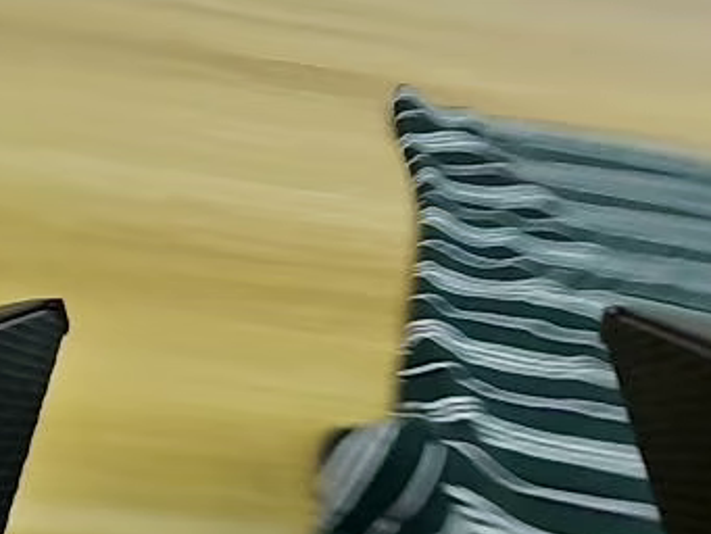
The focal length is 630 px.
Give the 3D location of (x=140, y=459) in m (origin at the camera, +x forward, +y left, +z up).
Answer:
(0.190, 0.066, -0.059)

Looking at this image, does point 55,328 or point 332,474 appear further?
point 332,474

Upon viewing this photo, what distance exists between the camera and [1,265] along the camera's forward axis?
230mm

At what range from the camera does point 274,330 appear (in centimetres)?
23.3

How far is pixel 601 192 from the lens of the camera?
1.079 feet

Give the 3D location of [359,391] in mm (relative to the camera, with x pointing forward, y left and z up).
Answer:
(221, -1, -43)

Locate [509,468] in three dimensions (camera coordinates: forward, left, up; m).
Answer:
(0.209, -0.049, -0.065)

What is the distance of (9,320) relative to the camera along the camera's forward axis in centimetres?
8.1

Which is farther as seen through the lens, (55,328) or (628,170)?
(628,170)

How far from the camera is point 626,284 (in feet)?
0.906

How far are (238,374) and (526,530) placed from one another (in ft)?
0.338

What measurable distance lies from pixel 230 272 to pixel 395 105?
164mm

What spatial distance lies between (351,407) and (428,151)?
16.3cm

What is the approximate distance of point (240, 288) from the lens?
24.3 cm

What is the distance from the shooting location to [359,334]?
9.38 inches

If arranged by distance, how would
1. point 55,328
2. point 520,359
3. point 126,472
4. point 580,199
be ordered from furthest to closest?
point 580,199 → point 520,359 → point 126,472 → point 55,328

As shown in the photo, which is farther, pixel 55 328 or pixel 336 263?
pixel 336 263

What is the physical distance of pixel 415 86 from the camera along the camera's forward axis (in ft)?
1.265

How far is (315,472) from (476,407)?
0.202 ft

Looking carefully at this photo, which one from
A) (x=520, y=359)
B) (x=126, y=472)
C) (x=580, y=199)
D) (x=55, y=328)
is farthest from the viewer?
(x=580, y=199)

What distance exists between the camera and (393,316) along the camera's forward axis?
24.6cm

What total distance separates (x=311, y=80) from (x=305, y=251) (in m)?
0.152

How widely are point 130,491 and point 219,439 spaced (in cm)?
3.1
